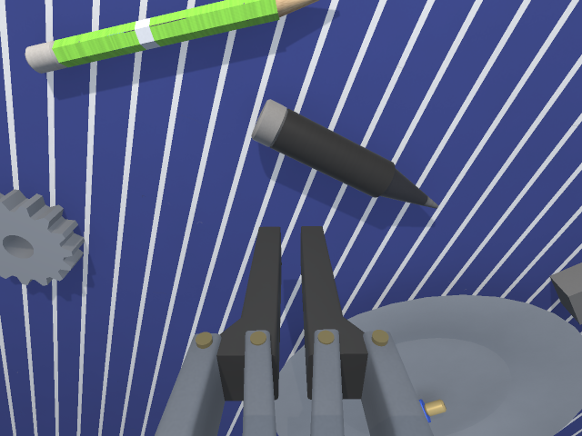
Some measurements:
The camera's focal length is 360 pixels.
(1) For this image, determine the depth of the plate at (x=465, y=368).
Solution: 0.247m
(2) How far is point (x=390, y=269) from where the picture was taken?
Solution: 0.206m
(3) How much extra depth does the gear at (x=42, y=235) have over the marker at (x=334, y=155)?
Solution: 0.029m
